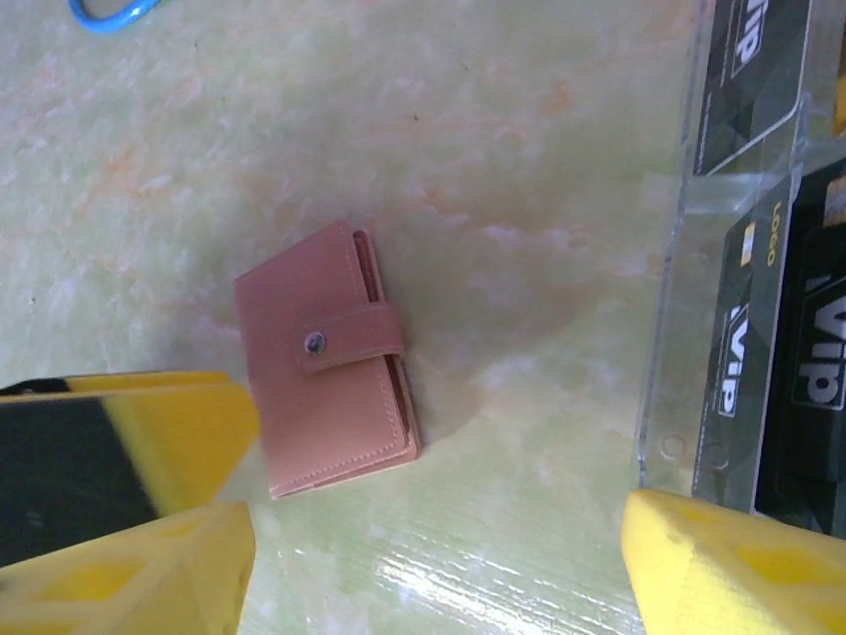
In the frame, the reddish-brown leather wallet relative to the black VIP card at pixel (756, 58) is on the left.
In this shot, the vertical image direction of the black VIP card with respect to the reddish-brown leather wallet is up.
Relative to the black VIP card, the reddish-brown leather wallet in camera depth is farther.
